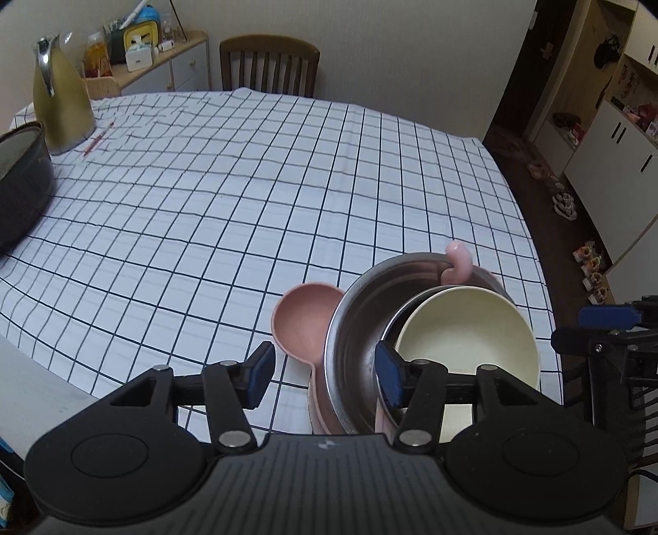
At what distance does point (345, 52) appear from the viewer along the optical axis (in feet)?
3.353

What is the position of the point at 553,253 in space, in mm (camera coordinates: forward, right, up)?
(1576, 1472, 131)

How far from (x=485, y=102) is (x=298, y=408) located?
1.404m

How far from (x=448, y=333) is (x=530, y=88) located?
10.835 ft

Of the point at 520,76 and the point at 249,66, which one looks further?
the point at 520,76

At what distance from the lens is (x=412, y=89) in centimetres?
111.3

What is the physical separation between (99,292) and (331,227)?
0.318m

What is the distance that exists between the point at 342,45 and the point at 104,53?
0.899m

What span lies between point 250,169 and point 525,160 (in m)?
2.763

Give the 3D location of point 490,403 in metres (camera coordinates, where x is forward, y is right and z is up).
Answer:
(0.070, 0.045, -0.036)

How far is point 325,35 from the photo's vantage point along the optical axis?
96.7cm

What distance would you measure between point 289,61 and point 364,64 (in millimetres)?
312

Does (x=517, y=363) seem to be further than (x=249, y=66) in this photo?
No

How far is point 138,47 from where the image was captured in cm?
66.6

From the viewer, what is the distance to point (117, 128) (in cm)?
52.8

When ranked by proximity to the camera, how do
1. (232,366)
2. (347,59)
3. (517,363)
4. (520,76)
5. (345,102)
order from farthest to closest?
(520,76), (345,102), (347,59), (517,363), (232,366)

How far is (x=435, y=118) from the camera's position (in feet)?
3.946

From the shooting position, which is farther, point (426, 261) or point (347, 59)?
point (347, 59)

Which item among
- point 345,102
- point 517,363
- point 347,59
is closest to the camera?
point 517,363

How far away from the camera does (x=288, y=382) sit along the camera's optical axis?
0.284m

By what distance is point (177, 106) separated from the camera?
1.926ft

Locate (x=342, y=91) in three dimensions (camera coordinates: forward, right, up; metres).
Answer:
(1.174, 0.077, 0.796)

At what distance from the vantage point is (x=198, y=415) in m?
0.251
